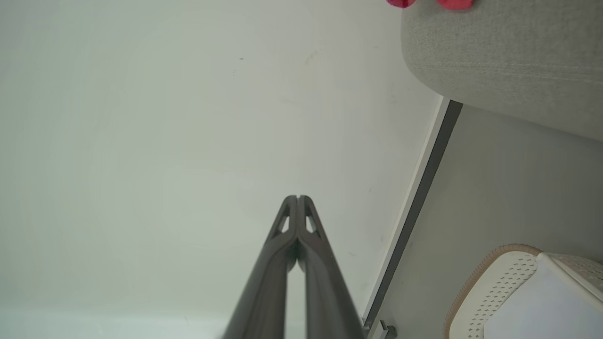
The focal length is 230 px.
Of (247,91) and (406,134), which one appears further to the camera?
(406,134)

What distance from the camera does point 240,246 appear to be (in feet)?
2.684

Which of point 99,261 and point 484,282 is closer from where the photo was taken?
point 484,282

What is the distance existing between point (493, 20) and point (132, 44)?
660 mm

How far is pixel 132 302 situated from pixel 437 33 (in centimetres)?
126.1

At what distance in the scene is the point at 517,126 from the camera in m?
0.475

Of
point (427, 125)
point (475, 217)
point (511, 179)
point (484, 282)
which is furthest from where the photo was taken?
point (427, 125)

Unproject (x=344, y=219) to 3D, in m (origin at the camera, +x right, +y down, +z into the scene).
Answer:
(0.148, 0.112, 0.793)

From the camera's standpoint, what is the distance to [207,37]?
1.682ft

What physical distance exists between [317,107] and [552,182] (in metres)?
0.513

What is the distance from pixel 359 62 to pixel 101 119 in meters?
0.670

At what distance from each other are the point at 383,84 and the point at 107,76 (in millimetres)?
678

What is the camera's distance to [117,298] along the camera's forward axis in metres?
0.904

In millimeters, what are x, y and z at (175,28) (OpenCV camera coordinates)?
(-279, -352, 498)

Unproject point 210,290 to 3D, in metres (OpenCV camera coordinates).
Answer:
(-0.365, 0.415, 0.918)

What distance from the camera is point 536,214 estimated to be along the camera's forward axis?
43.1 cm

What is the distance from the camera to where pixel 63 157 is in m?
0.613

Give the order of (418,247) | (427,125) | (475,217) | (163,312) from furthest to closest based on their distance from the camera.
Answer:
1. (163,312)
2. (418,247)
3. (427,125)
4. (475,217)

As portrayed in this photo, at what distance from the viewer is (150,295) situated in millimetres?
909

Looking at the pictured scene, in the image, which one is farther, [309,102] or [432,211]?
[432,211]

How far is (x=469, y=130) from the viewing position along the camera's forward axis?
603mm

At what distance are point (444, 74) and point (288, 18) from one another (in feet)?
1.305

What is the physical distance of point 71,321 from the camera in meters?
0.965
